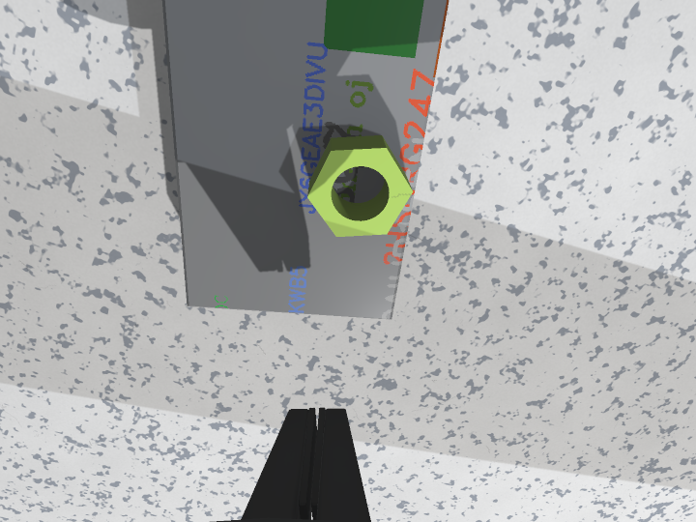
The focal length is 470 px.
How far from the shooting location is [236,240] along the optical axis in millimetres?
114

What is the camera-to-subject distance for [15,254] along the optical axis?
13.8 cm

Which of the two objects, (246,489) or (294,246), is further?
(246,489)

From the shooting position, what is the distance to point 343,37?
0.09 metres

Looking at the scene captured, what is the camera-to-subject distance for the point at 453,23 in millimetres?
111

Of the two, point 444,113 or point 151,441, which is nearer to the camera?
point 444,113

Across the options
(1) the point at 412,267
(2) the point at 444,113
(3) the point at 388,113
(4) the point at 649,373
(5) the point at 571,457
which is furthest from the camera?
(5) the point at 571,457

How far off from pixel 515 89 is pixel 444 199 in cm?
3.3

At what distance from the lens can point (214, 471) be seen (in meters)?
0.19

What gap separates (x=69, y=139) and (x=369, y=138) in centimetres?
8.1

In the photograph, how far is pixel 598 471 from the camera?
195mm

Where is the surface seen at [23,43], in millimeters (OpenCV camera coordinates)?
(-77, -52, 111)

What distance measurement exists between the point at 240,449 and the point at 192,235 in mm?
106

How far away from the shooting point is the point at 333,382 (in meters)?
0.17

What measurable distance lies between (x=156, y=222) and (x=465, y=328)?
0.10 m

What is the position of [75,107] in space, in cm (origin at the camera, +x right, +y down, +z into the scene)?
(-6.9, -3.9, 11.8)

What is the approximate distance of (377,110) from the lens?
10.0 cm
